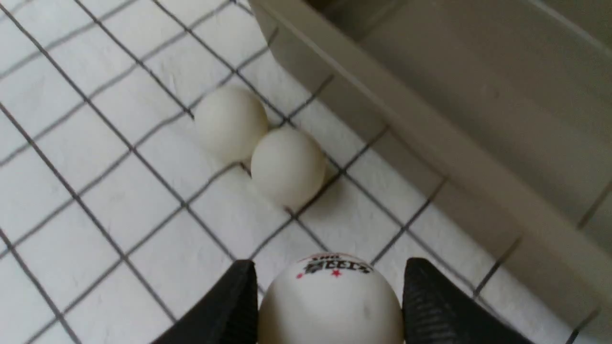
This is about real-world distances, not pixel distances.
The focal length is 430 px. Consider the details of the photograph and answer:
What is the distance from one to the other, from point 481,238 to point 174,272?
0.537 feet

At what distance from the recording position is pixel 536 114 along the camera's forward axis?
27.6 cm

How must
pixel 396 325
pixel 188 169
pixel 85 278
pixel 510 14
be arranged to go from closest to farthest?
pixel 396 325 → pixel 85 278 → pixel 188 169 → pixel 510 14

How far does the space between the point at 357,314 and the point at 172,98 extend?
21.5cm

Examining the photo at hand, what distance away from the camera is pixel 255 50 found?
0.29m

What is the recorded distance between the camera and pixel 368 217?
243 millimetres

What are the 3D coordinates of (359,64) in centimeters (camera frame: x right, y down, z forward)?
(1.8, -4.6, 17.3)

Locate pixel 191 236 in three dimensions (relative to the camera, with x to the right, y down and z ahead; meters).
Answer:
(-0.067, 0.031, 0.235)

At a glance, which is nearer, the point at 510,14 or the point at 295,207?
the point at 295,207

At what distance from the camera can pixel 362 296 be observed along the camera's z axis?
103 millimetres

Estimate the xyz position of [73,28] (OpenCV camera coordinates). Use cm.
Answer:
(-16.3, -10.2, 29.4)

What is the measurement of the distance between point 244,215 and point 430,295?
16.0cm

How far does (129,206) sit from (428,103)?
0.19 m

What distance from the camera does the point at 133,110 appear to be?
0.27m

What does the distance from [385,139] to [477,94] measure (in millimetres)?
88

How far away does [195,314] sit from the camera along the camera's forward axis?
0.09m

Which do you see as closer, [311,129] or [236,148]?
[236,148]

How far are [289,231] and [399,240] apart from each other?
61mm

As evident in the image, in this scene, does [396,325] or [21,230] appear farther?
[21,230]

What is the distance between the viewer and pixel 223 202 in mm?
243

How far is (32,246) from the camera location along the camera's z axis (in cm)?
23.0

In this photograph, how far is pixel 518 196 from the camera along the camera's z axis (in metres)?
0.15

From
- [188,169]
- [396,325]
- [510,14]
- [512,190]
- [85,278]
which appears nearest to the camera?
[396,325]
